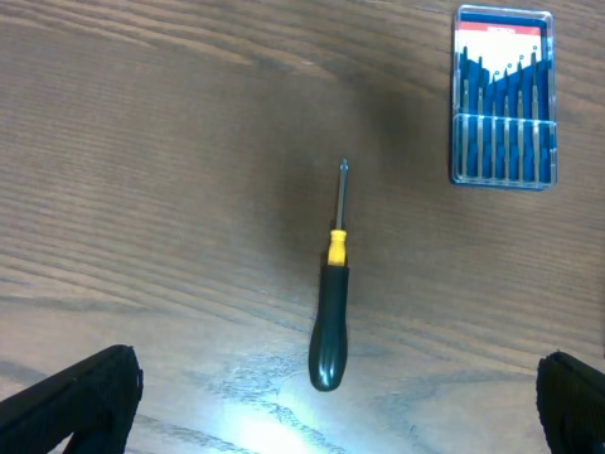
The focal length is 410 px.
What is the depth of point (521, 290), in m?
0.28
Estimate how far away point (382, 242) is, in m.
0.28
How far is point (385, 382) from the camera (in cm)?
26.4
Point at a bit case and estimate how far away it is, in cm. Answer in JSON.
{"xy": [504, 73], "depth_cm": 29.6}
